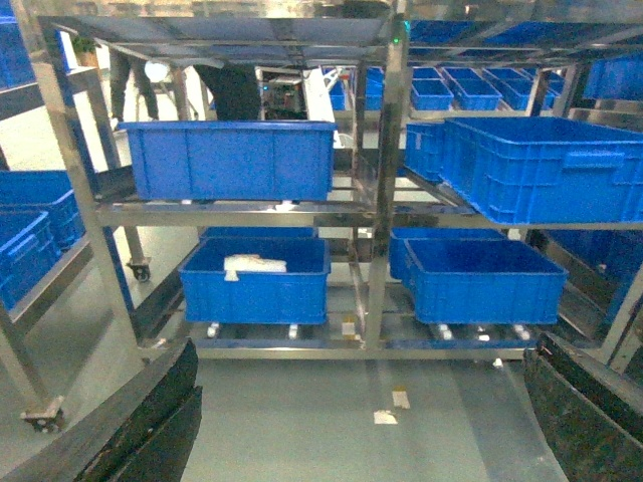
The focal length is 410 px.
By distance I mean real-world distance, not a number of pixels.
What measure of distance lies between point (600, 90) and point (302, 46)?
111.9cm

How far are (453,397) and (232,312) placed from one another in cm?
75.2

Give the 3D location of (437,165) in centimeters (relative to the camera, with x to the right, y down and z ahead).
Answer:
(31.5, -25.6, 120.2)

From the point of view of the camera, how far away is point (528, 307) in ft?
3.924

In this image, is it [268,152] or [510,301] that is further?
[510,301]

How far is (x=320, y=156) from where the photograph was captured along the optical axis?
0.911 metres

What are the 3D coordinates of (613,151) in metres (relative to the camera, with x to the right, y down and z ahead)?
(0.515, -0.183, 0.736)

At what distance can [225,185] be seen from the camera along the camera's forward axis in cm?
93.0

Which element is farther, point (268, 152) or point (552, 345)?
point (268, 152)

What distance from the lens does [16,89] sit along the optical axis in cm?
102.3

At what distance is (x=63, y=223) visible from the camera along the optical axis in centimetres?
129.0

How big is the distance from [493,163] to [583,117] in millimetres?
817

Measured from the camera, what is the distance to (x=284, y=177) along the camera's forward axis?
0.927 meters

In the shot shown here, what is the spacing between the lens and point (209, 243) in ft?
4.555

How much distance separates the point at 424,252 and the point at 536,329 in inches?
17.15

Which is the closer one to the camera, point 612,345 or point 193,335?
point 612,345

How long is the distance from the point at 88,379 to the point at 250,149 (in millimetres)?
1019

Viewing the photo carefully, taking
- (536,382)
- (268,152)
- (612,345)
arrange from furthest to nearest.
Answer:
(612,345), (268,152), (536,382)

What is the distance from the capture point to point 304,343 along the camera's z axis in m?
1.122

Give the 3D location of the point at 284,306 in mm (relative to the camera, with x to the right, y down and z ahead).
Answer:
(-133, 161, 1174)

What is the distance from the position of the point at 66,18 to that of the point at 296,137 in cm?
47.9

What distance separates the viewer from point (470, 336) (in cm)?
129.1

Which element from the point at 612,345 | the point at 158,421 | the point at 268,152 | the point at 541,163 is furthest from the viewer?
the point at 612,345
